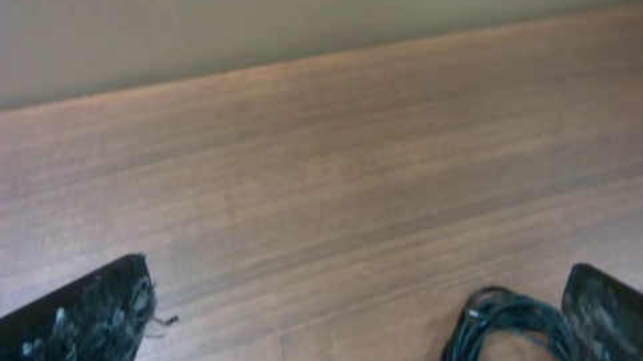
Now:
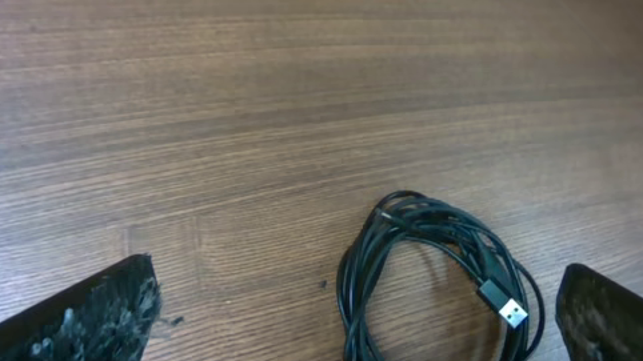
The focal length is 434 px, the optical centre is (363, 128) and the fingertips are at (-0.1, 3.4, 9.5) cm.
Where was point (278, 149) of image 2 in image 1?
[381, 261]
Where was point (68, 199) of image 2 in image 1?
[238, 317]
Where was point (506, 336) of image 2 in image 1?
out of view
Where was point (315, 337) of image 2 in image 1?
out of view
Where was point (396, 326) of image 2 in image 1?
out of view
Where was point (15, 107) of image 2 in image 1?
[198, 251]
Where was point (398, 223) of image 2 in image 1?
[484, 318]
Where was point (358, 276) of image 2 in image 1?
out of view
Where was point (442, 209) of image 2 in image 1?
[524, 303]
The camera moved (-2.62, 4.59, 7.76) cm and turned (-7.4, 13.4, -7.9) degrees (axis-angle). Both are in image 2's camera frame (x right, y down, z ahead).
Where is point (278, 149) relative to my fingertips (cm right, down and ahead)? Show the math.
In image 1: (381, 261)
Lens distortion: small
With the camera's turn undone = (381, 261) rotated by (7.4, -13.4, 7.9) degrees = (265, 198)
Shift in y = 198 - 149 = 49 px
Pixels from centre = 198 - 128 = 70 px
Depth = (focal length × move down - pixels from centre × move ahead) / shift = (434 × 4.59 - 70 × 7.76) / 49 = (1992.06 - 543.2) / 49 = 1448.86 / 49 = 29.6 cm
Right of the camera = (x - centre x) × depth / focal length = (278 - 363) × 29.6 / 434 = -5.8 cm
Down from the camera = (y - centre y) × depth / focal length = (149 - 128) × 29.6 / 434 = 1.4 cm
Offset = (right, down, depth) - fingertips = (-5.8, 1.4, 29.6) - (-0.1, 3.4, 9.5) = (-5.7, -2.0, 20.1) cm
Is that point where the fingertips would close? no
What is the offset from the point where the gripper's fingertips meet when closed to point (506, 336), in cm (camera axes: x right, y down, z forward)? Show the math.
In image 1: out of view, so can't triangulate
Depth by eye ≈ 27.0 cm
Right of the camera ≈ 9.0 cm
Down from the camera ≈ 13.1 cm
Offset = (right, down, depth) - fingertips = (9.0, 13.1, 27.0) - (-0.1, 3.4, 9.5) = (9.1, 9.7, 17.5) cm
Is that point where the fingertips would close? no
